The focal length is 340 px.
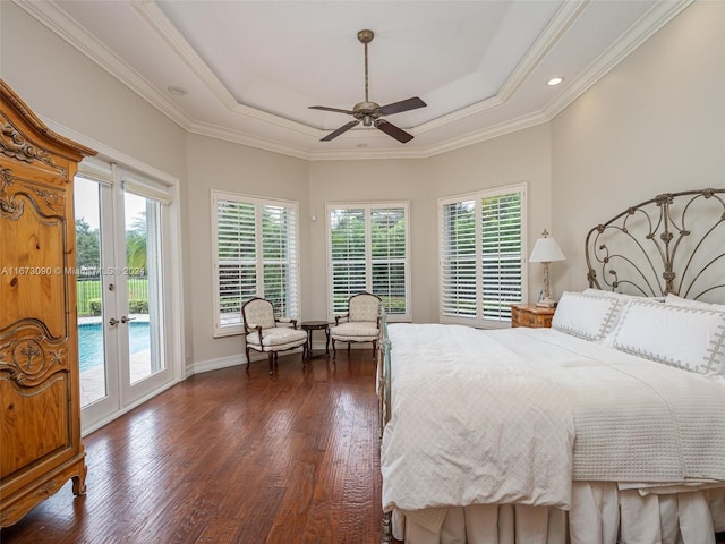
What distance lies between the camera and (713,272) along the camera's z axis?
2.38 m

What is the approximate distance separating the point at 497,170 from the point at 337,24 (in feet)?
9.21

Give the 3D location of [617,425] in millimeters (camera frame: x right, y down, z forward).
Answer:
(1129, 678, 1510)

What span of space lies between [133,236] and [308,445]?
279cm

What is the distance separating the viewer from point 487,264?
4895mm

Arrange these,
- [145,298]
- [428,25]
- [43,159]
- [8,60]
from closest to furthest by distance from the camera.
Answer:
[43,159]
[8,60]
[428,25]
[145,298]

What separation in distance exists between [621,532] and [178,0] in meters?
4.41

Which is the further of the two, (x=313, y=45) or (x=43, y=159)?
(x=313, y=45)

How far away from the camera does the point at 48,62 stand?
100.0 inches

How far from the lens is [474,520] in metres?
1.57

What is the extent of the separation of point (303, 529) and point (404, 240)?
4.31 metres

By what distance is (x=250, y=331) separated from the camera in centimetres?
467

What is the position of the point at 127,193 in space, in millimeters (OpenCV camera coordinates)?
(-2398, -803, 3486)

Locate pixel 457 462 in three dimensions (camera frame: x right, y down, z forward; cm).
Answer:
(41, 82, 147)

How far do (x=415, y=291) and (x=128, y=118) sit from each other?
14.0 ft

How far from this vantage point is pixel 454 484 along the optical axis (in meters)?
1.46

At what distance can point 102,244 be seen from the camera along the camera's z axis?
3.13m

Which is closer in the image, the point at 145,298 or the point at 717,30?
the point at 717,30

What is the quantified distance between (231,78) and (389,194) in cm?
273

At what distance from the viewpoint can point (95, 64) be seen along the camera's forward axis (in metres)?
2.98

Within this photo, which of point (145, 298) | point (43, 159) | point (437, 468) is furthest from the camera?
point (145, 298)

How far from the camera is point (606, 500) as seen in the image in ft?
5.13

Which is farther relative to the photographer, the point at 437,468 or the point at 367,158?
the point at 367,158
